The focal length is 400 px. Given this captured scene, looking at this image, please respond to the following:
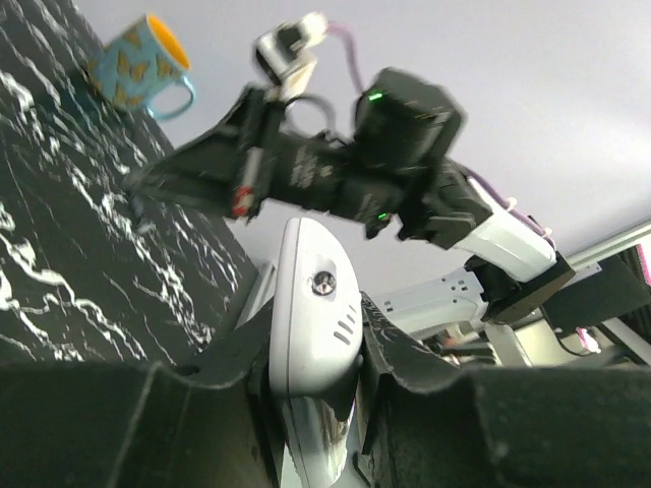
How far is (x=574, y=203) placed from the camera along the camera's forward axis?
78.2cm

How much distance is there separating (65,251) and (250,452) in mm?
380

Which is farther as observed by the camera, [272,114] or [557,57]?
[557,57]

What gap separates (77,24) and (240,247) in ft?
1.39

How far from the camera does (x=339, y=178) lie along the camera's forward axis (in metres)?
0.31

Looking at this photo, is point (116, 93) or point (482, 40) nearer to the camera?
point (116, 93)

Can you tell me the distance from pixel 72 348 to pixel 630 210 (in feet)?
3.12

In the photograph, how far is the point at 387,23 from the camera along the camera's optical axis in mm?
669

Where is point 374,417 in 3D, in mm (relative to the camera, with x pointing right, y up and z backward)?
(9, -34, -78)

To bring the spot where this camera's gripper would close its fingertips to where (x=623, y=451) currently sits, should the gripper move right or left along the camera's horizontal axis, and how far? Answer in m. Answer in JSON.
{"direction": "right", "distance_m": 0.024}

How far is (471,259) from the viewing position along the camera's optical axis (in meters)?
0.53

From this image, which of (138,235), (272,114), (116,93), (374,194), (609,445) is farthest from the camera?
(116,93)

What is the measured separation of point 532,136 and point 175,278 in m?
0.67

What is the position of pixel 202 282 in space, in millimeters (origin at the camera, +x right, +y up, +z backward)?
(-176, -49, -562)

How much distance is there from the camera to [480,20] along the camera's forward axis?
26.12 inches

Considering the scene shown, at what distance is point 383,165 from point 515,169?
575 millimetres

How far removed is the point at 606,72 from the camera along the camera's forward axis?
2.255 feet

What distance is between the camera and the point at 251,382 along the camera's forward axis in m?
0.07

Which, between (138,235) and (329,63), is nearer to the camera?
(138,235)

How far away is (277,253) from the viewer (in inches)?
33.09

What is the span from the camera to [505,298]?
50.3cm

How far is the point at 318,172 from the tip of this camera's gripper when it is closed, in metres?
0.17

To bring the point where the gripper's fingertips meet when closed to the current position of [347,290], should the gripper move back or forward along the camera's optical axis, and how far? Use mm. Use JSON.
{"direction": "back", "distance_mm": 61}

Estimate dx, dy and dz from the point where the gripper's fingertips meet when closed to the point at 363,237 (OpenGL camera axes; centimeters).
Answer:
(7.7, 4.1, -67.0)

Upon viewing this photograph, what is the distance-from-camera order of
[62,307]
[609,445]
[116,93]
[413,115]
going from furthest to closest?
[116,93]
[62,307]
[413,115]
[609,445]

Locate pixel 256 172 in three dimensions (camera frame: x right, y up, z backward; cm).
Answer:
(-5.0, 5.4, -28.3)

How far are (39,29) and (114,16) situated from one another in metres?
0.22
